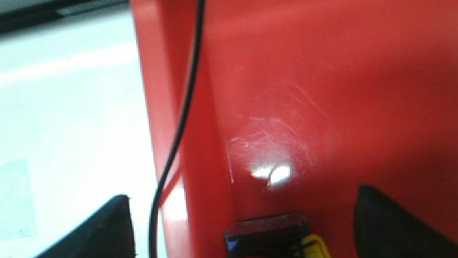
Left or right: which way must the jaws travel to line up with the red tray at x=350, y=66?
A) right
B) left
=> A) right
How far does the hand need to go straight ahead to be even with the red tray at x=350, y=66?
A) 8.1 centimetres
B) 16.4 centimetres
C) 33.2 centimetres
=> A) 8.1 centimetres
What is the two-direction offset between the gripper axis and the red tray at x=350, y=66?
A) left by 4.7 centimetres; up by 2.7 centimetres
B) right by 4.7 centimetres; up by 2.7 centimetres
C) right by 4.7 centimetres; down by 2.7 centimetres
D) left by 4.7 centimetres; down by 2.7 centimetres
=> B) right by 4.7 centimetres; up by 2.7 centimetres
